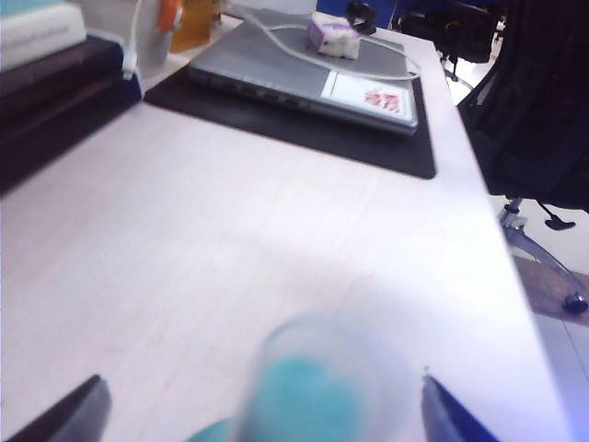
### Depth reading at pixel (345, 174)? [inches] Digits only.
13.1

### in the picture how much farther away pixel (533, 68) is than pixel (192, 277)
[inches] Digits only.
26.1

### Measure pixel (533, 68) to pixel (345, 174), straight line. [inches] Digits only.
30.0

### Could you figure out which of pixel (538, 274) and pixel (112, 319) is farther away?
pixel (538, 274)

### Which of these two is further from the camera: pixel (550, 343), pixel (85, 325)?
pixel (550, 343)

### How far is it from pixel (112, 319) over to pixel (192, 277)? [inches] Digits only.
1.7

